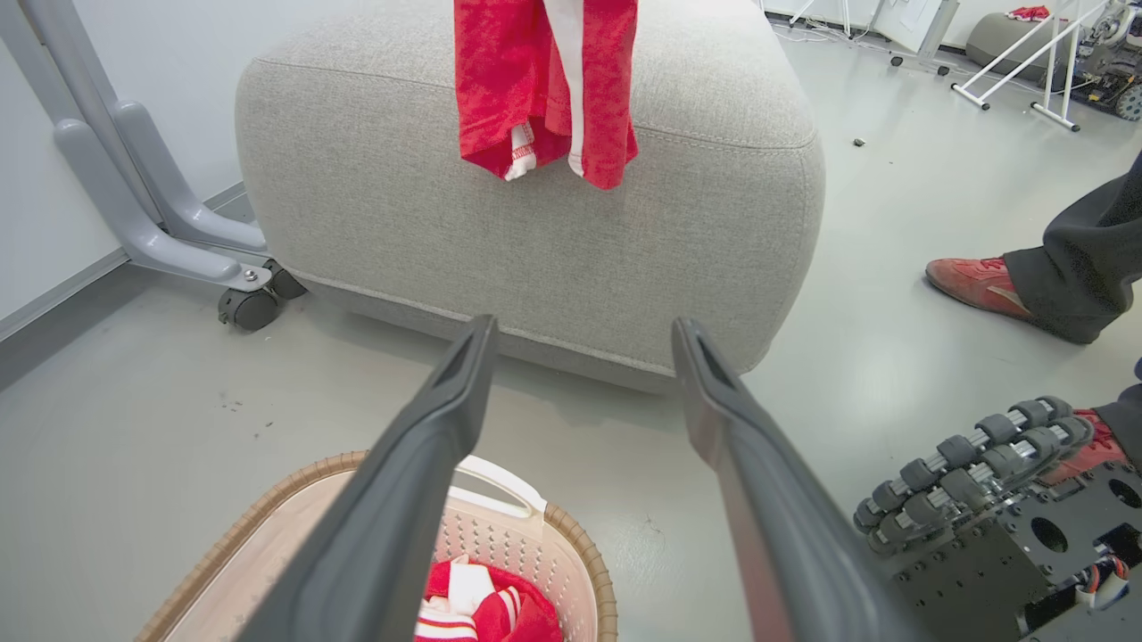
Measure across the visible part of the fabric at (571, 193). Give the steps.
True span: about 52.3 cm
Opposite edges: (249, 193), (823, 193)
Span in the image = 823 - 249 = 574 px
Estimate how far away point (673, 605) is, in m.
0.378
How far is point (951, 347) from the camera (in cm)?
66.5
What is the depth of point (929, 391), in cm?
59.3
